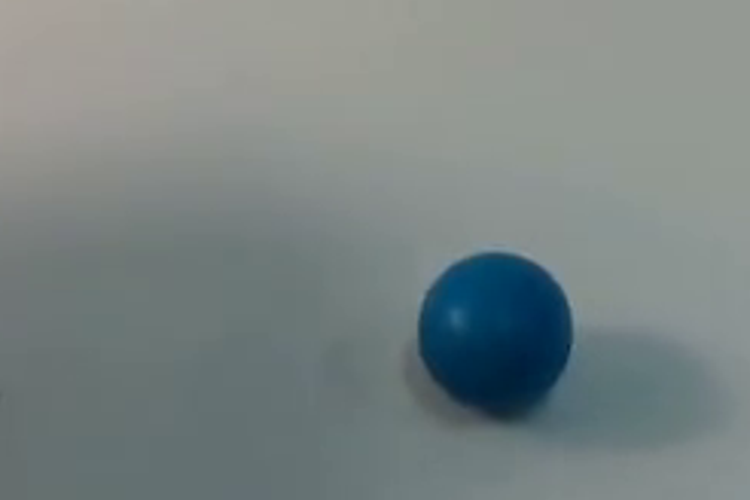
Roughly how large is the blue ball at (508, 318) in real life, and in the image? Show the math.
Real span ≈ 4.3 cm
Edge pixels: (441, 386), (551, 276)
Span in the image = sqrt((551 - 441)^2 + (386 - 276)^2) = 156 px
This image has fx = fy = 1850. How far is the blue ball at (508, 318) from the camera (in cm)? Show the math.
Distance = focal length * real span / span in the image = 1850 * 4.3 / 156 = 51.0 cm
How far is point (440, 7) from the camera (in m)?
0.645
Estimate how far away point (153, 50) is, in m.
0.626
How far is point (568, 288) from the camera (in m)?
0.560
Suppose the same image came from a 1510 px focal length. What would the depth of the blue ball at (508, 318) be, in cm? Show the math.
Distance = focal length * real span / span in the image = 1510 * 4.3 / 156 = 41.6 cm
